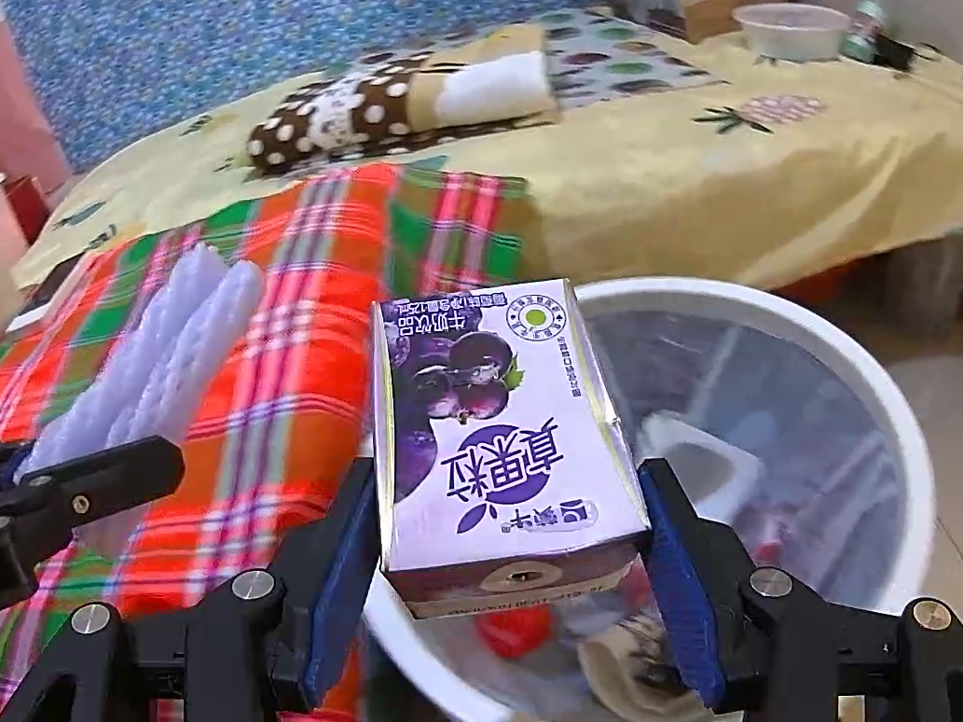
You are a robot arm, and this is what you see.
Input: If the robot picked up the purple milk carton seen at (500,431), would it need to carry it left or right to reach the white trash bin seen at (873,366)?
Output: right
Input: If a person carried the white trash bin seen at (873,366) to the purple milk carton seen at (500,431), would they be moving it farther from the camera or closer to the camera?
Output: closer
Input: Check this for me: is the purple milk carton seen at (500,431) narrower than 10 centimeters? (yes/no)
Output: yes
